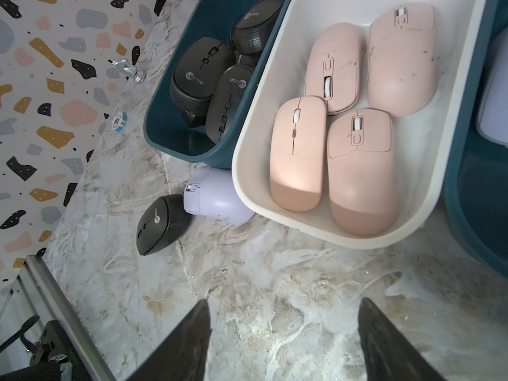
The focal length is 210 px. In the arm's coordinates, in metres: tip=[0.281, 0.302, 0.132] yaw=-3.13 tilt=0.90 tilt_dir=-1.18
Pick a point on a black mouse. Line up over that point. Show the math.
Black mouse: pixel (161, 224)
Where the gripper would land: (340, 293)
Error right in the picture ≈ -0.211 m
Error up in the picture ≈ 0.069 m
Picture right, in the arm's axes = (cos(yaw), sin(yaw)) = (cos(-3.13), sin(-3.13)) = (-1.000, -0.012)
Picture up, in the arm's axes = (-sin(yaw), cos(yaw)) = (0.012, -1.000)
Move = error right × picture right + error up × picture up = -0.211 × (-1.000, -0.012) + 0.069 × (0.012, -1.000) = (0.212, -0.066) m
New position = tip + move = (0.281, 0.302) + (0.212, -0.066) = (0.493, 0.236) m
Distance to move = √(0.212² + (-0.066)²) = 0.222 m
Lined up to begin with (within 0.02 m)? 0.222 ≥ 0.02, so no
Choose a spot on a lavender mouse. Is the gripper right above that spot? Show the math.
Lavender mouse: pixel (215, 199)
Where the gripper would land: (340, 293)
Error right in the picture ≈ -0.122 m
Error up in the picture ≈ 0.086 m
Picture right, in the arm's axes = (cos(yaw), sin(yaw)) = (cos(-3.13), sin(-3.13)) = (-1.000, -0.012)
Picture up, in the arm's axes = (-sin(yaw), cos(yaw)) = (0.012, -1.000)
Move = error right × picture right + error up × picture up = -0.122 × (-1.000, -0.012) + 0.086 × (0.012, -1.000) = (0.123, -0.085) m
New position = tip + move = (0.281, 0.302) + (0.123, -0.085) = (0.404, 0.217) m
Distance to move = √(0.123² + (-0.085)²) = 0.150 m
Lined up (within 0.02 m)? 0.150 ≥ 0.02, so no
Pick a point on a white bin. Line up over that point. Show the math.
White bin: pixel (248, 158)
Where the gripper would land: (340, 293)
Error right in the picture ≈ -0.067 m
Error up in the picture ≈ 0.113 m
Picture right, in the arm's axes = (cos(yaw), sin(yaw)) = (cos(-3.13), sin(-3.13)) = (-1.000, -0.012)
Picture up, in the arm's axes = (-sin(yaw), cos(yaw)) = (0.012, -1.000)
Move = error right × picture right + error up × picture up = -0.067 × (-1.000, -0.012) + 0.113 × (0.012, -1.000) = (0.068, -0.112) m
New position = tip + move = (0.281, 0.302) + (0.068, -0.112) = (0.349, 0.190) m
Distance to move = √(0.068² + (-0.112)²) = 0.131 m
Lined up to begin with (within 0.02 m)? 0.131 ≥ 0.02, so no
